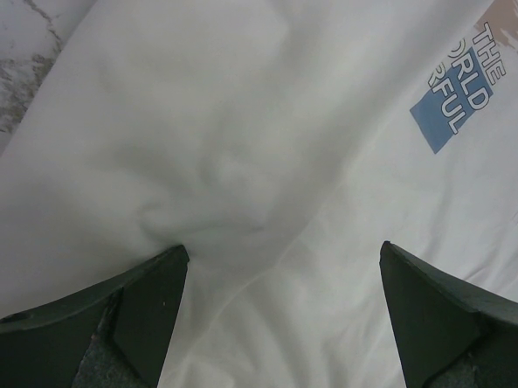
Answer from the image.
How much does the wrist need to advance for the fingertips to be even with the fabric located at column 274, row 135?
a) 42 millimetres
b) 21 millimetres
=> a)
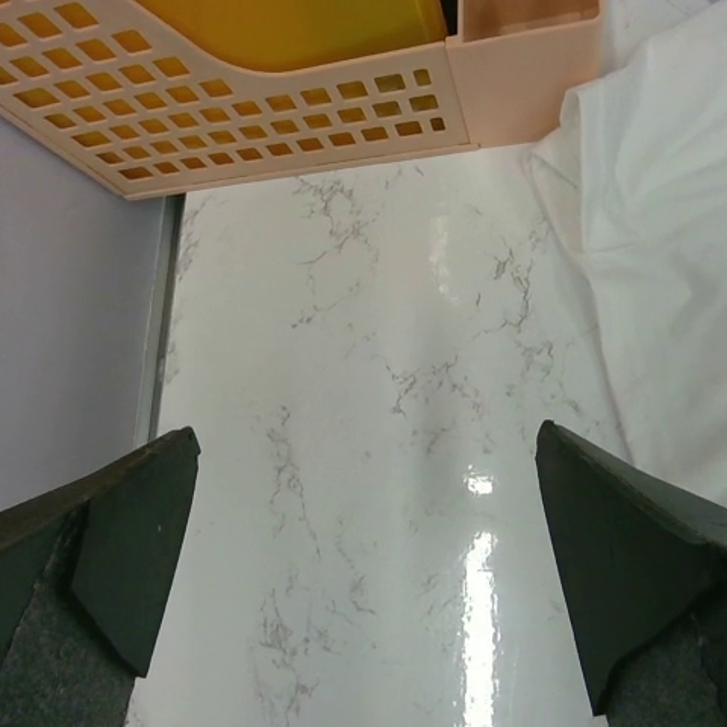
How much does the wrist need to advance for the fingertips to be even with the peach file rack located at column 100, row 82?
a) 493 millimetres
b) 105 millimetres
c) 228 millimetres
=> c)
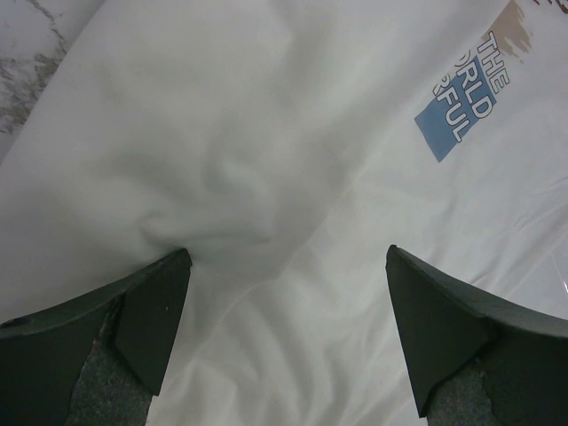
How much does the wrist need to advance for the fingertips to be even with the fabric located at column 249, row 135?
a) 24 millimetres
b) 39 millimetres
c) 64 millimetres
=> b)
